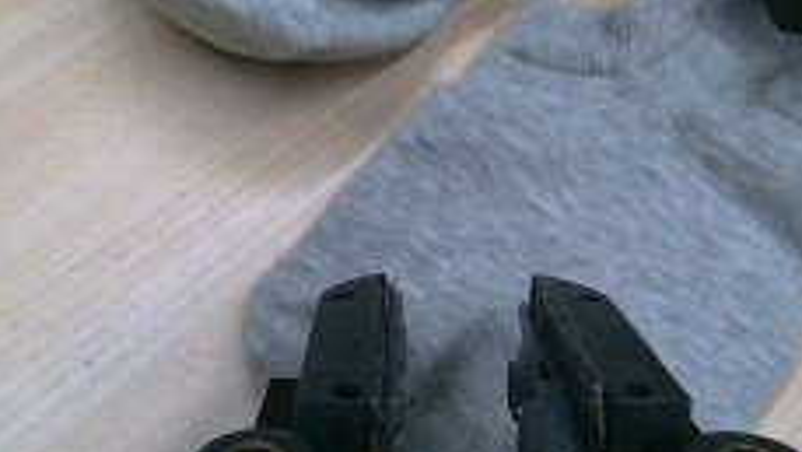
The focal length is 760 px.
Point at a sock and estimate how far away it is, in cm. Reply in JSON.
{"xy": [635, 180], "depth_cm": 14.0}
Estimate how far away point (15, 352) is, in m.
0.114
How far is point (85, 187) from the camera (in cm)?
12.9
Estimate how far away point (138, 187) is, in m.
0.131
